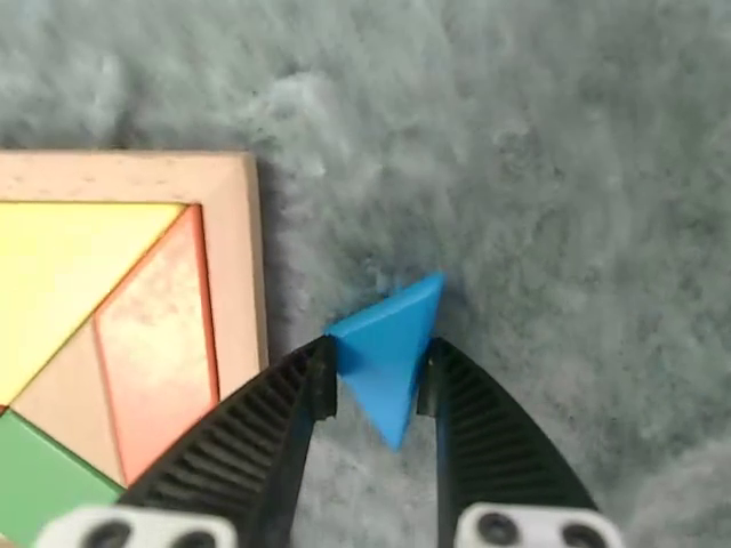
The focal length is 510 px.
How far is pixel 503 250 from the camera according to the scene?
0.12 m

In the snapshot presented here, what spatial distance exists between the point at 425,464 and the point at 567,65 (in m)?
0.10

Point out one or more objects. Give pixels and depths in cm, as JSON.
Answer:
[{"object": "blue triangle", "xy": [388, 344], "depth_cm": 11.6}]

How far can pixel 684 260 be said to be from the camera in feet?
0.38

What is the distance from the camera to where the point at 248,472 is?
8.5 centimetres

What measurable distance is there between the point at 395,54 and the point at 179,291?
0.226ft

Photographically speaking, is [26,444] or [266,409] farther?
[26,444]

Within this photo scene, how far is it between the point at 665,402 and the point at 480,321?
2.02 inches

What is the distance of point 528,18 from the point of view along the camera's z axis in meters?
0.10

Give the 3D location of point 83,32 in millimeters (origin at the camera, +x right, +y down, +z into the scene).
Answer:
(-60, -50, 106)

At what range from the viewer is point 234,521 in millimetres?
76

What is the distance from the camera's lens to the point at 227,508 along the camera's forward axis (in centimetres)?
7.8

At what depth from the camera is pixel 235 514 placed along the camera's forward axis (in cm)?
7.7

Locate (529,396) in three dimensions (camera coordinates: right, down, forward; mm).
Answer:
(38, 31, 129)

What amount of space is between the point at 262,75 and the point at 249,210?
28 mm

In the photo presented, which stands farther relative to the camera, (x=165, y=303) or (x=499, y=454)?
(x=165, y=303)

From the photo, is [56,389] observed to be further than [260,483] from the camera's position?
Yes

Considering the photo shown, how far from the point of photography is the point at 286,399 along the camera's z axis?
0.340 ft
